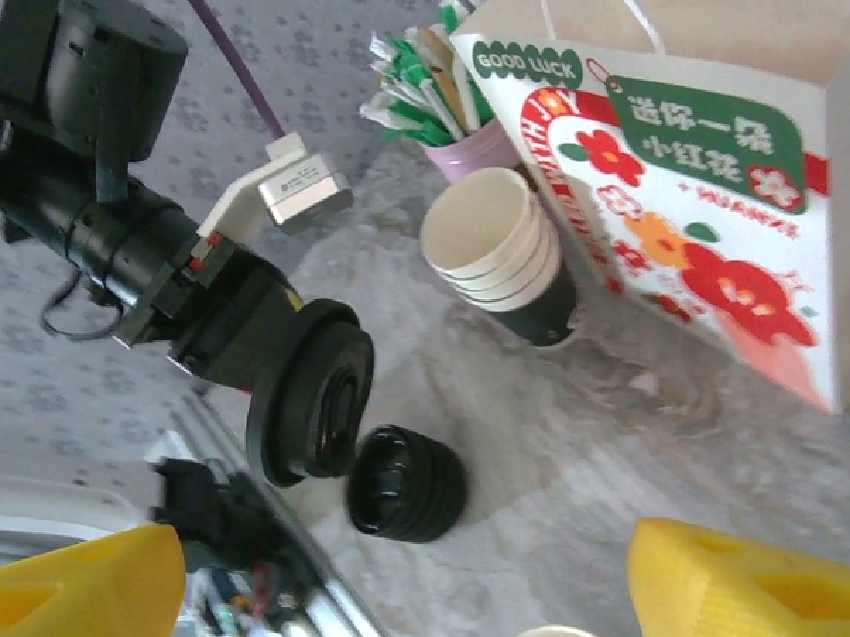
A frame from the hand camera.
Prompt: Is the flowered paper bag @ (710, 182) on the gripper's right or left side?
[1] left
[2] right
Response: 2

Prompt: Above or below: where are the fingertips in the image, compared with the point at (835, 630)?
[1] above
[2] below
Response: 1

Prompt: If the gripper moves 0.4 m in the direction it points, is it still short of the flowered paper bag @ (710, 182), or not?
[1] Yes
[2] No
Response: 2

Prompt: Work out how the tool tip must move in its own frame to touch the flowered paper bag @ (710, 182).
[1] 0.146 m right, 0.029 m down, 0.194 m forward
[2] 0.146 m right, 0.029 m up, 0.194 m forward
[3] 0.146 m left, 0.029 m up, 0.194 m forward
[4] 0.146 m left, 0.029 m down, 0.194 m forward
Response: 2

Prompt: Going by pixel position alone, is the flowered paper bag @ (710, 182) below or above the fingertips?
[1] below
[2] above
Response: 2

